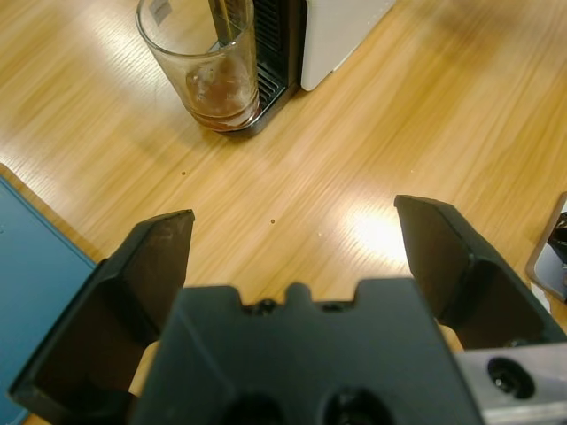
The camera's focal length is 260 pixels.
Is the surface at [243, 207] less than 0.3 m away from where the picture was taken?
(A) Yes (B) No
Answer:
A
does the surface at [383, 271] sit further than 0.6 m away from the lens
(A) No (B) Yes
Answer:
A
Which one is closer to the lens, the surface at [384, 211] or the surface at [274, 26], in this image?
(A) the surface at [384, 211] (B) the surface at [274, 26]
Answer:
B
Tell me: the surface at [69, 38] or the surface at [89, 227], which is nearer the camera?
(A) the surface at [69, 38] (B) the surface at [89, 227]
Answer:
B
What's the depth to the surface at [68, 117]?
(A) 0.26 m (B) 0.12 m
Answer:
A
